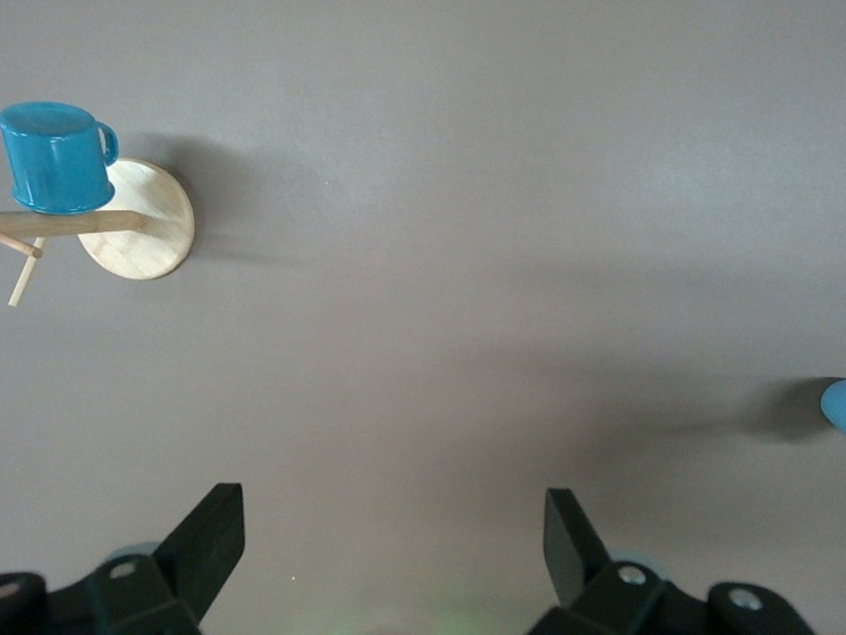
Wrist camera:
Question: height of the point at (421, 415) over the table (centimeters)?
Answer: roughly 0.0 cm

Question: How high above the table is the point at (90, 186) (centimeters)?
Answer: roughly 12.8 cm

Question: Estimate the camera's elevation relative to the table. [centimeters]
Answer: roughly 57.4 cm

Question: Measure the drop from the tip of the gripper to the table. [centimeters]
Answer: roughly 42.9 cm

